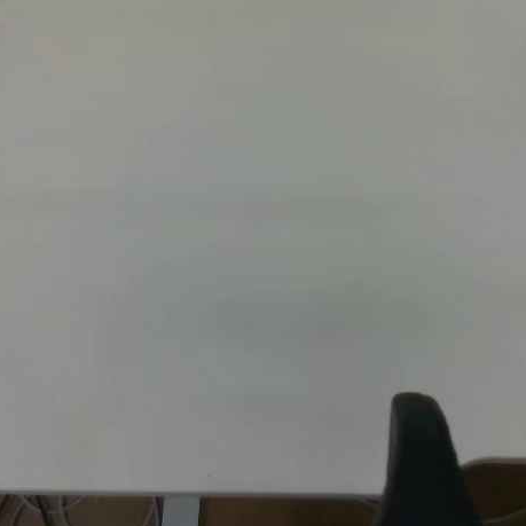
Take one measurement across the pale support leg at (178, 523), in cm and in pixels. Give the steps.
True size ≈ 6.0 cm
Opposite edges: (162, 522), (197, 525)
Apparent size = √((197 - 162)² + (525 - 522)²) = 35 px
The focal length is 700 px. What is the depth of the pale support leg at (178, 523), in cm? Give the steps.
Distance = focal length · true size / apparent size = 700 · 6.0 / 35 = 120.0 cm
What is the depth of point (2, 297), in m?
0.51
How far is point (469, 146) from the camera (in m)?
0.56
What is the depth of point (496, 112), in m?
0.58
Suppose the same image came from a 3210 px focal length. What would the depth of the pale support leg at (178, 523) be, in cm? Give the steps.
Distance = focal length · true size / apparent size = 3210 · 6.0 / 35 = 550.3 cm
